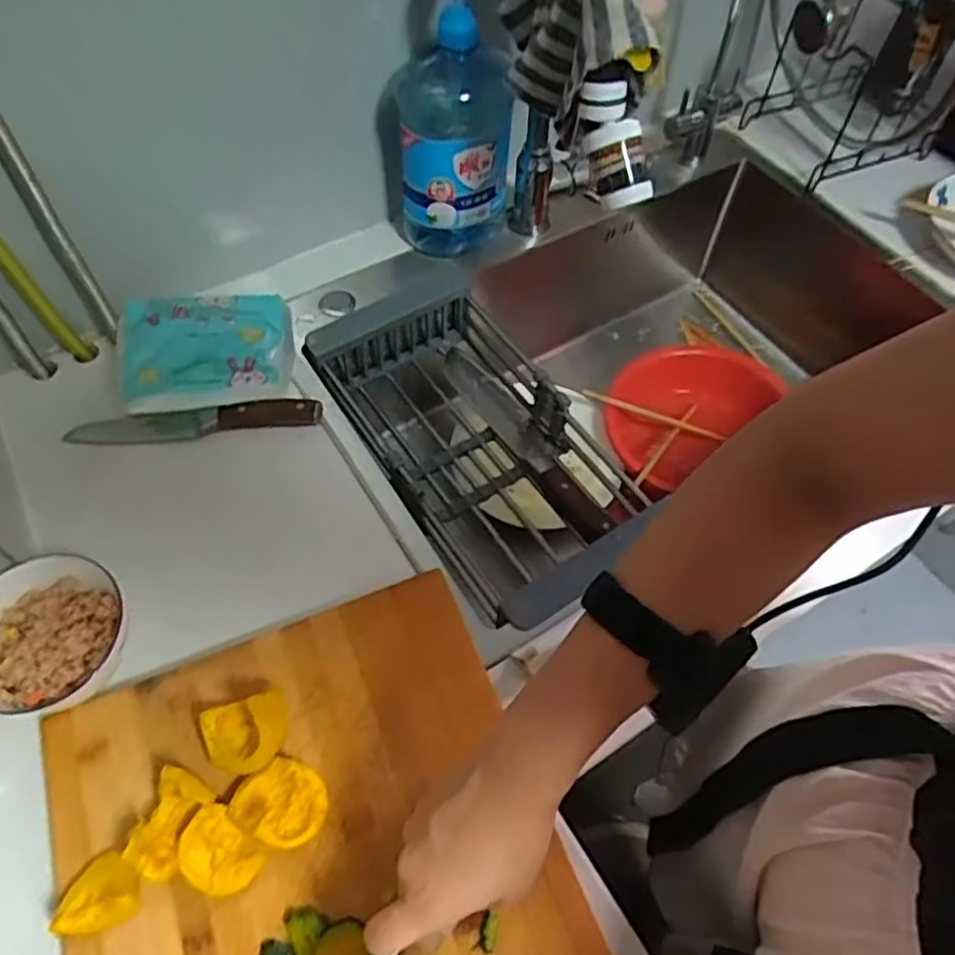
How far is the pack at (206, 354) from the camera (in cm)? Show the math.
Edges: (116, 357), (295, 349)
Real size ≈ 16.4 cm
Size in the image = √((295 - 116)² + (357 - 349)²) = 179 px
Focal length ≈ 700 px
Depth = focal length · real size / size in the image = 700 · 16.4 / 179 = 64.1 cm
